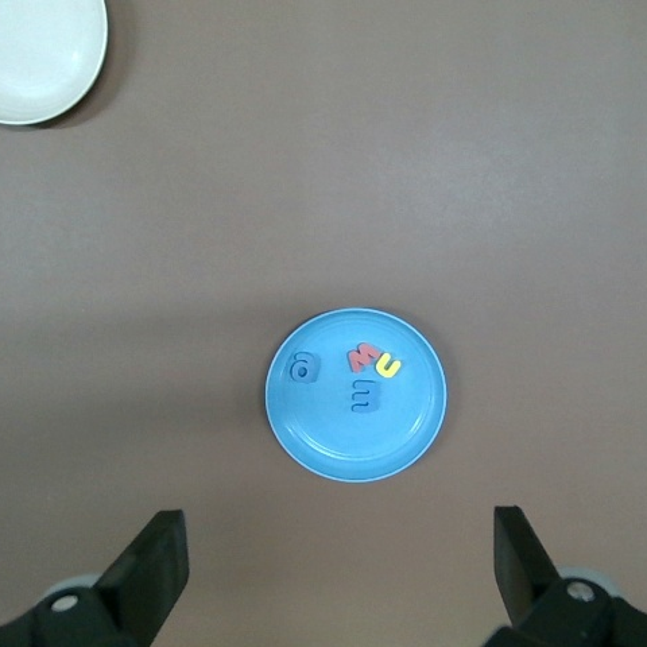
<question>Identify whether the blue plate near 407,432 is left or right of the gripper in the image. Tell me briefly.</question>
<answer>The answer is right.</answer>
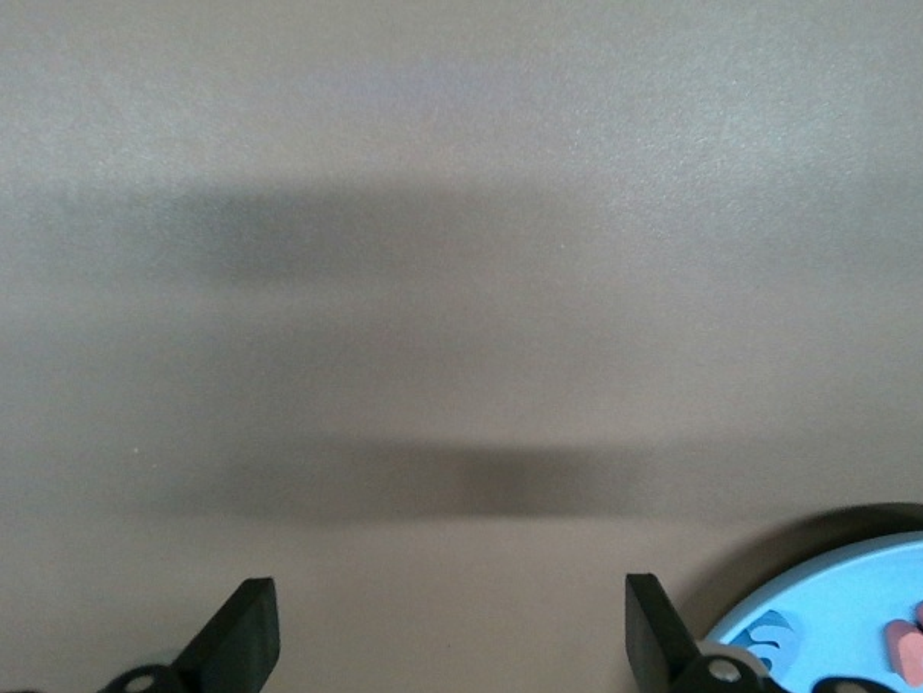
<question>Identify whether the blue plate near 855,611 is left or right of the gripper in the image. Tell me briefly.</question>
<answer>The answer is right.</answer>
